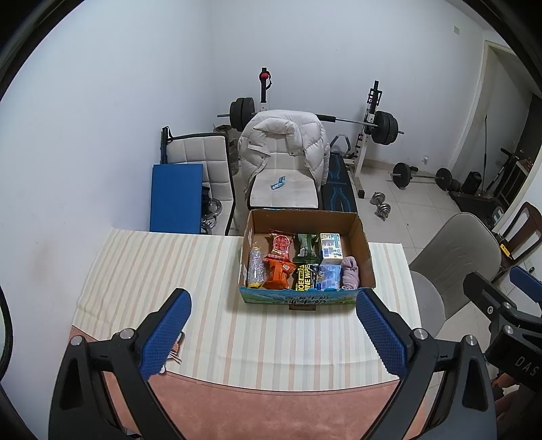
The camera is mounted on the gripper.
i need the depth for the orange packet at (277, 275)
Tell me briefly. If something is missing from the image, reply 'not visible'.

Roughly 51.0 centimetres from the viewpoint.

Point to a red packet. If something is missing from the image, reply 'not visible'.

(281, 244)

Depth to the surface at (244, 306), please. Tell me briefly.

About 51.0 centimetres.

